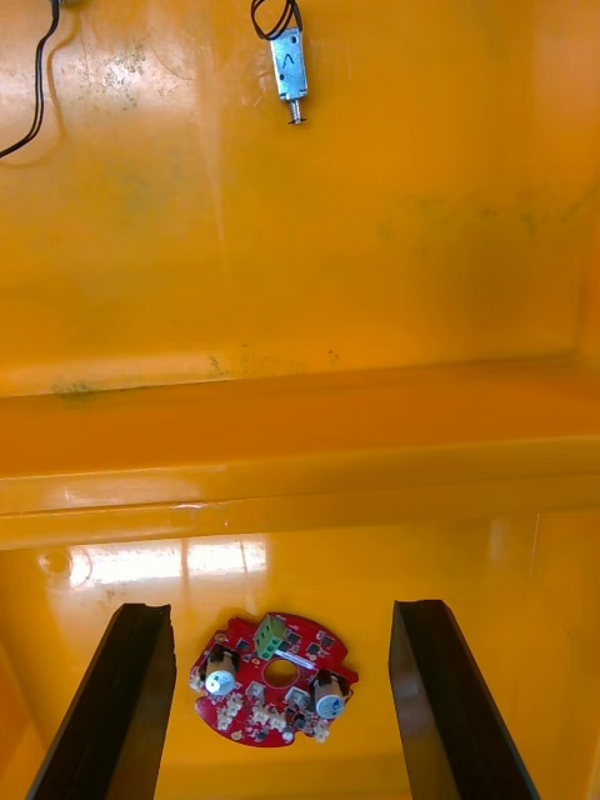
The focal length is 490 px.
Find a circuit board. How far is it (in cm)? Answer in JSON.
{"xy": [253, 706], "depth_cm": 27.9}
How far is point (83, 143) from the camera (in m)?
0.19
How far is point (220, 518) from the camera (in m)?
0.17
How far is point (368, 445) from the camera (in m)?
0.16
